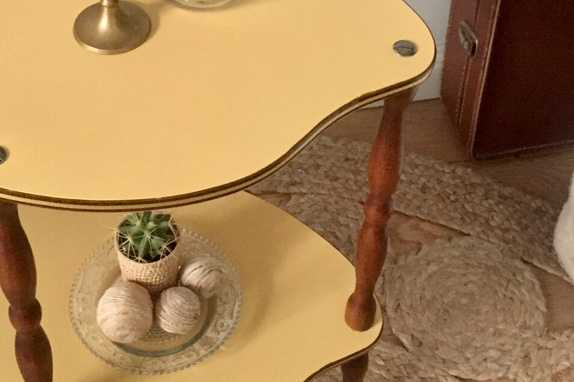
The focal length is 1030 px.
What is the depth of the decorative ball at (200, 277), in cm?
100.9
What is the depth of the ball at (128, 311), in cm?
97.6
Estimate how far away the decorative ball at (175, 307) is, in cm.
98.3
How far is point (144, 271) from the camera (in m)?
0.968
